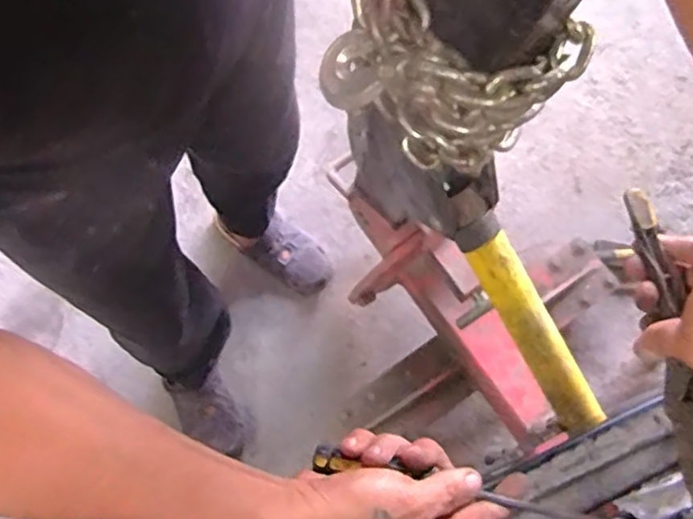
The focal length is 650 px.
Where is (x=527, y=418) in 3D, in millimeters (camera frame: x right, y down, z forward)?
(279, 246, 1000)

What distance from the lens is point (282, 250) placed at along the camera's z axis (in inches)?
48.59

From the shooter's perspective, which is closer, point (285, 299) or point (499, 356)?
point (499, 356)

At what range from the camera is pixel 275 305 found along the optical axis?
1294 mm

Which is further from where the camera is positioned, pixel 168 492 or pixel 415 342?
pixel 415 342

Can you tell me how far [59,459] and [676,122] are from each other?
4.565 ft

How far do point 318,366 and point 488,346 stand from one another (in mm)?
348

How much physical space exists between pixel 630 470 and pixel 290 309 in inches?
33.58

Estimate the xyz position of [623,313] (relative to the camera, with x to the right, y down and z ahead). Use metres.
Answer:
(0.536, 0.106, 1.255)

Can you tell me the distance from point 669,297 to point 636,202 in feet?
0.218

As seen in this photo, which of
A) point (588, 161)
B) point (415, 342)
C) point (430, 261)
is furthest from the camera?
point (588, 161)

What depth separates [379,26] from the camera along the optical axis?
1.602 feet

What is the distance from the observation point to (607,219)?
1305mm

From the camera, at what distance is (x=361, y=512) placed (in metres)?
0.370

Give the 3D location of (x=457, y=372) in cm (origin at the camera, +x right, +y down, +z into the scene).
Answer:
(19.7, 20.1, 114.8)

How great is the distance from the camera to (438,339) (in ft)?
3.875

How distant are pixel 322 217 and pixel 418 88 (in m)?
0.856

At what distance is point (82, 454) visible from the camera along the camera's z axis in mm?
334

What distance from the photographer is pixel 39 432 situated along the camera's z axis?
12.79 inches

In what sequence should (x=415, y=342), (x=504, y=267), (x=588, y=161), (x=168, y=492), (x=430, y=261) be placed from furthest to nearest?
(x=588, y=161) → (x=415, y=342) → (x=430, y=261) → (x=504, y=267) → (x=168, y=492)

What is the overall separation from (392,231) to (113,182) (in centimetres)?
52.7

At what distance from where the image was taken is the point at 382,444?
1.383 ft
